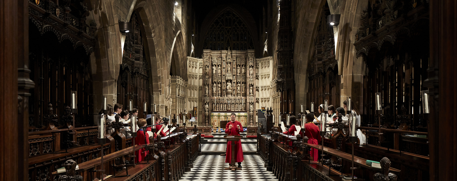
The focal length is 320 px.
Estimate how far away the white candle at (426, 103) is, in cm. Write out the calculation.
Endpoints: (426, 93), (427, 113)
Actual size ≈ 18.6 cm
Size in pixels = √((427 - 426)² + (113 - 93)²) = 20 px
Depth = focal length · actual size / size in pixels = 320 · 18.6 / 20 = 297.6 cm
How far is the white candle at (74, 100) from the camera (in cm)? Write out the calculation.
Endpoints: (74, 91), (74, 108)
Actual size ≈ 29.9 cm
Size in pixels = 108 - 91 = 17 px
Depth = focal length · actual size / size in pixels = 320 · 29.9 / 17 = 562.8 cm
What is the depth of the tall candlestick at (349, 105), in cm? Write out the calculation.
Endpoints: (348, 96), (349, 114)
Actual size ≈ 24.7 cm
Size in pixels = √((349 - 348)² + (114 - 96)²) = 18 px
Depth = focal length · actual size / size in pixels = 320 · 24.7 / 18 = 439.1 cm
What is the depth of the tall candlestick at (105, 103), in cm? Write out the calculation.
Endpoints: (104, 95), (104, 110)
Actual size ≈ 22.7 cm
Size in pixels = 110 - 95 = 15 px
Depth = focal length · actual size / size in pixels = 320 · 22.7 / 15 = 484.3 cm
